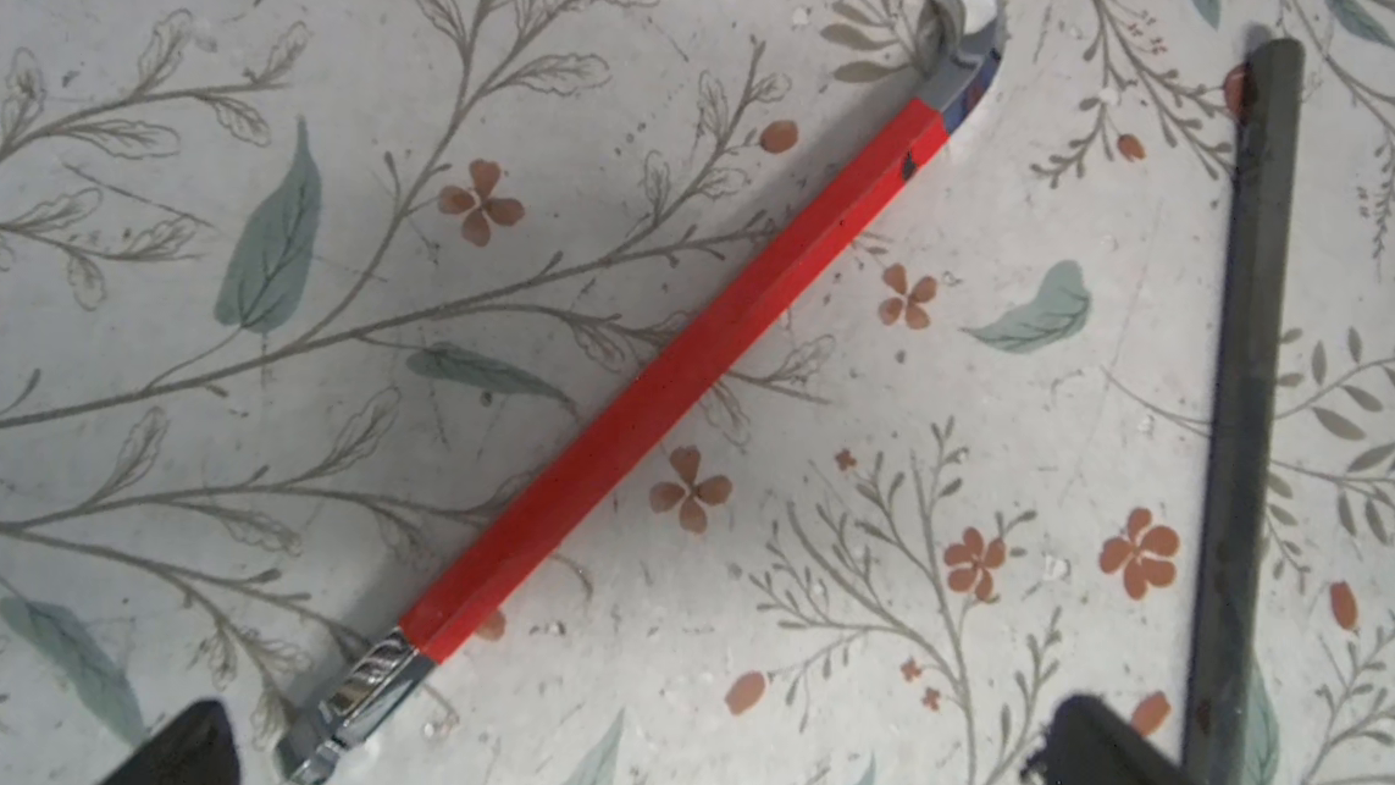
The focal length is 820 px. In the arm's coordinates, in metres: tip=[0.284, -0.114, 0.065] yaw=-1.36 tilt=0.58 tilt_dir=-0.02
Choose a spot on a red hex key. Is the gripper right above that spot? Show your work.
Red hex key: at (673, 381)
Spot straight below the gripper: (585, 610)
Offset right in the image ≈ 0.013 m
Offset up in the image ≈ 0.038 m
Image right, in the arm's axes = (cos(yaw), sin(yaw)) = (cos(-1.36), sin(-1.36)) = (0.209, -0.978)
Image up, in the arm's axes = (-sin(yaw), cos(yaw)) = (0.978, 0.209)
Move = offset right · image right + offset up · image up = 0.013 · (0.209, -0.978) + 0.038 · (0.978, 0.209) = (0.040, -0.005) m
Target = tip + move = (0.284, -0.114) + (0.040, -0.005) = (0.324, -0.119) m
Distance to move = √(0.040² + (-0.005)²) = 0.040 m
Lined up (within 0.02 m)? 0.040 ≥ 0.02, so no
